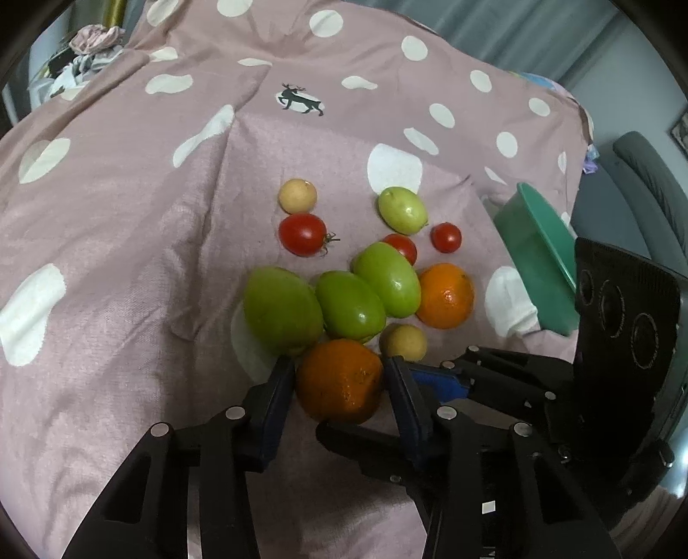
Compared with the pink dotted bedsheet at column 128, row 214, pixel column 279, row 173 is farther from the lens by 6.0 cm.
The depth of the green plastic basin at column 537, row 262 is 20.3 cm.
Behind pixel column 221, row 417, at a greater camera distance, sits the paler green fruit at column 402, row 210, by 12.9 cm.
Between pixel column 349, row 115 and pixel column 435, row 154, the one that lies farther from the camera is pixel column 435, row 154.
Subtracting the depth of pixel column 311, row 481 from that of pixel column 329, row 317 gives 3.5 cm.
The picture puts pixel column 170, row 128 at a depth of 17.6 cm.
